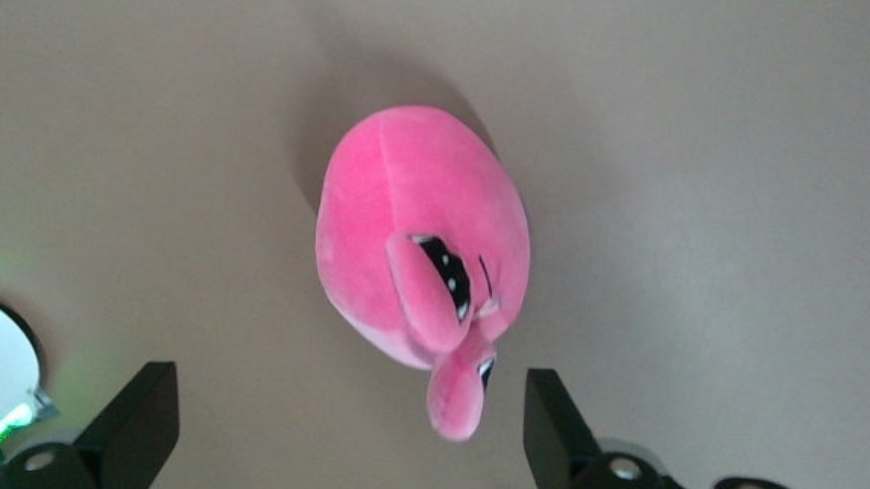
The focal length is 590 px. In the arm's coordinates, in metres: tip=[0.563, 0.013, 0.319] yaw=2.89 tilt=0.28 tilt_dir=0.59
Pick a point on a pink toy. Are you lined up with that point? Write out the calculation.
Pink toy: pixel (415, 228)
Going straight down, the gripper lands at: (434, 186)
Offset right in the picture: about -0.007 m
Offset up in the picture: about -0.016 m
Picture right, in the arm's axes = (cos(yaw), sin(yaw)) = (cos(2.89), sin(2.89)) = (-0.969, 0.249)
Picture up, in the arm's axes = (-sin(yaw), cos(yaw)) = (-0.249, -0.969)
Move = offset right * picture right + offset up * picture up = -0.007 * (-0.969, 0.249) + (-0.016) * (-0.249, -0.969) = (0.011, 0.014) m
New position = tip + move = (0.563, 0.013) + (0.011, 0.014) = (0.574, 0.027) m
Distance to move = sqrt(0.011^2 + 0.014^2) = 0.018 m
Lined up (within 0.02 m)? 0.018 < 0.02, so yes
